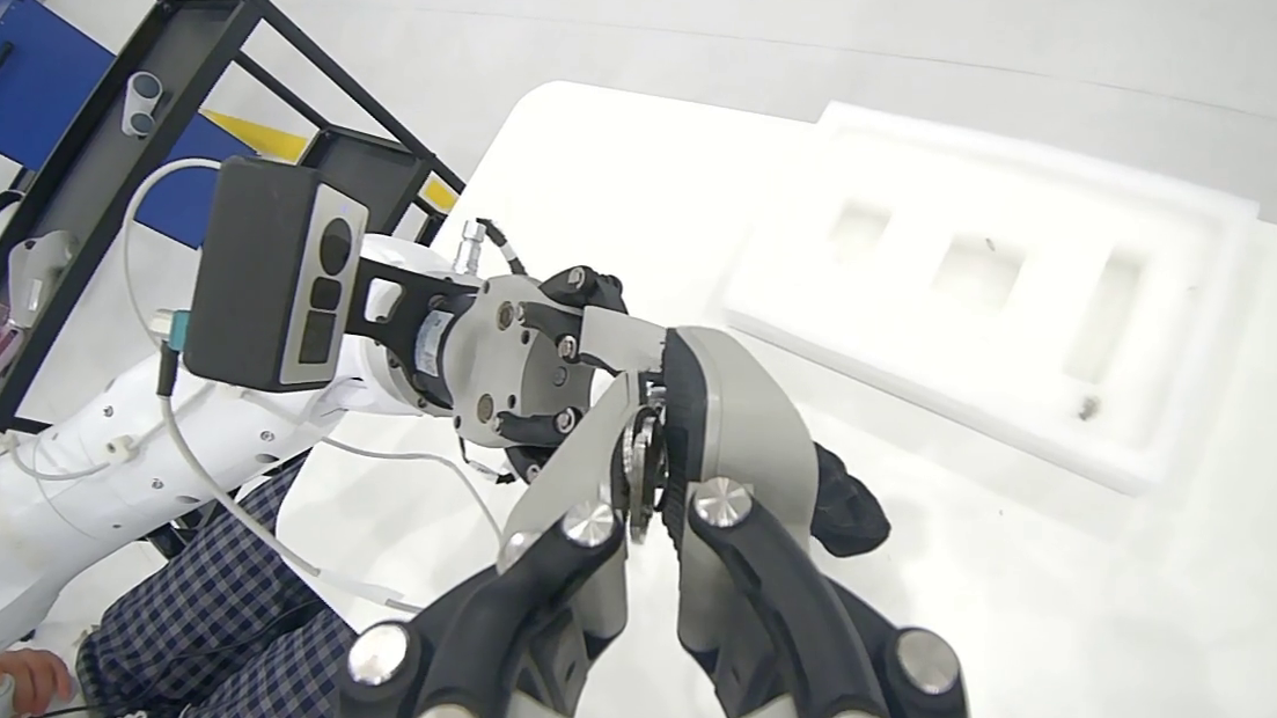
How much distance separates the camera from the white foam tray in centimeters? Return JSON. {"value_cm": 42.7}
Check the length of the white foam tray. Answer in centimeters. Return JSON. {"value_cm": 33.2}
